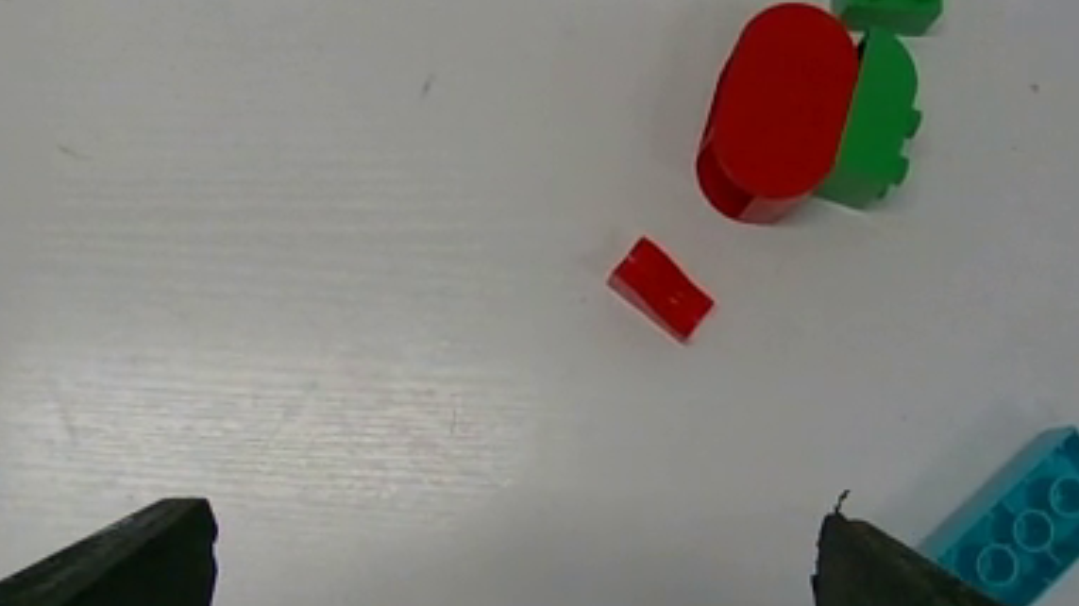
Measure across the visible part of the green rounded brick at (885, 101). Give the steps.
Actual span ~ 5.2 cm
Edges: (854, 208), (903, 43)
Span in the image = sqrt((903 - 854)**2 + (208 - 43)**2) = 172 px
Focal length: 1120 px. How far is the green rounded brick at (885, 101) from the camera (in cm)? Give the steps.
Depth = focal length * actual span / span in the image = 1120 * 5.2 / 172 = 33.9 cm
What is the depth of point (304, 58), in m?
0.363
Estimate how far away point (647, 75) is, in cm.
36.9
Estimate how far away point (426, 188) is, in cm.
36.2
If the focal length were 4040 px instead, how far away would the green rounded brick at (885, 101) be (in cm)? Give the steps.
Depth = focal length * actual span / span in the image = 4040 * 5.2 / 172 = 122.1 cm
